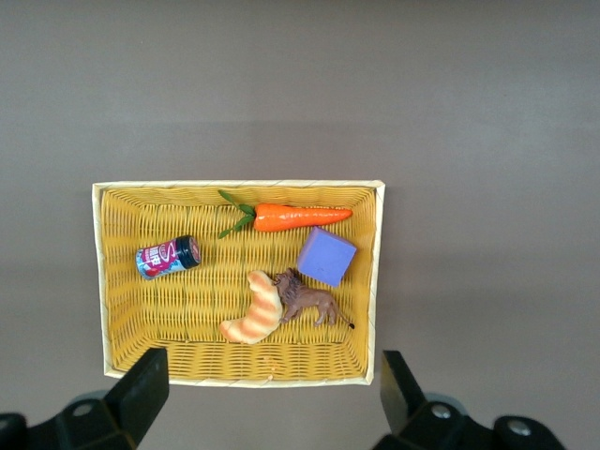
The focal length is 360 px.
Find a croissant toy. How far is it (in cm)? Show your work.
Pixel: (259, 322)
Edges: (240, 341), (272, 284)
Apparent size = √((272 − 240)² + (341 − 284)²) = 65 px
True size ≈ 10.1 cm
Distance from the camera = focal length × true size ÷ apparent size = 360 × 10.1 ÷ 65 = 55.9 cm
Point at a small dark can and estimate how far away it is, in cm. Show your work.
Pixel: (175, 255)
Edges: (138, 267), (198, 248)
Apparent size = √((198 − 138)² + (267 − 248)²) = 63 px
True size ≈ 8.5 cm
Distance from the camera = focal length × true size ÷ apparent size = 360 × 8.5 ÷ 63 = 48.6 cm
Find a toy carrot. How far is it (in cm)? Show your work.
Pixel: (269, 217)
Edges: (245, 214), (352, 214)
Apparent size = 352 − 245 = 107 px
True size ≈ 15.6 cm
Distance from the camera = focal length × true size ÷ apparent size = 360 × 15.6 ÷ 107 = 52.5 cm
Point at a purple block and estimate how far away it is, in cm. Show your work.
Pixel: (325, 257)
Edges: (304, 246), (347, 268)
Apparent size = √((347 − 304)² + (268 − 246)²) = 48 px
True size ≈ 6.5 cm
Distance from the camera = focal length × true size ÷ apparent size = 360 × 6.5 ÷ 48 = 48.8 cm
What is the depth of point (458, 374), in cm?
58.7
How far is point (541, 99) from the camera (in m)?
0.533
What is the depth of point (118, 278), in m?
0.524
